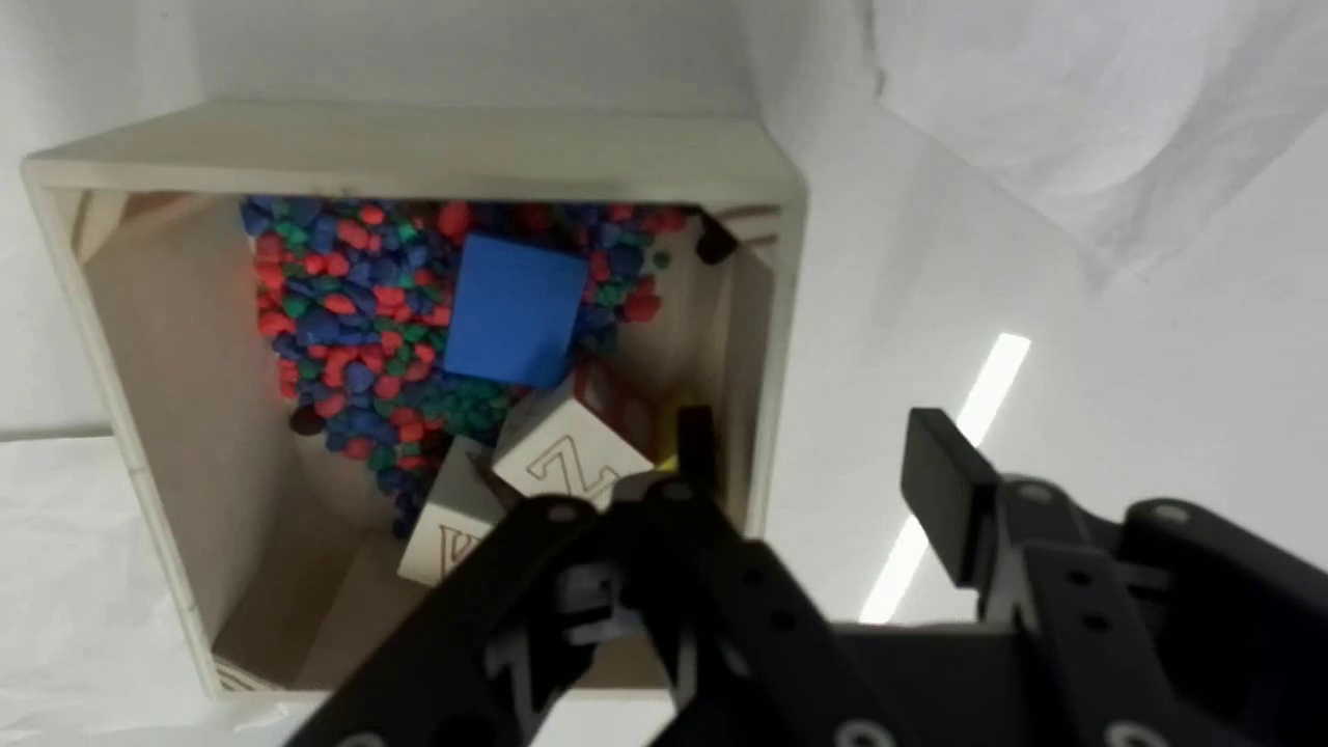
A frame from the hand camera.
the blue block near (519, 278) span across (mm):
29
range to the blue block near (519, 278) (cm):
17.9
